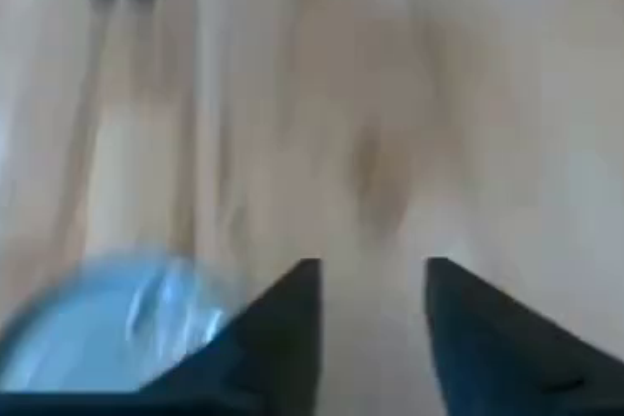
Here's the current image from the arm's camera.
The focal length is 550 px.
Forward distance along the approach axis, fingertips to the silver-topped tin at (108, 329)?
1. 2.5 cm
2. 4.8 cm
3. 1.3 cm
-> 1. 2.5 cm
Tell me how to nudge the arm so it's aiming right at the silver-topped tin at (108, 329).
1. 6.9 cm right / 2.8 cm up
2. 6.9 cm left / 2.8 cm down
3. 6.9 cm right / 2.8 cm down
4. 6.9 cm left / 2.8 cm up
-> 2. 6.9 cm left / 2.8 cm down
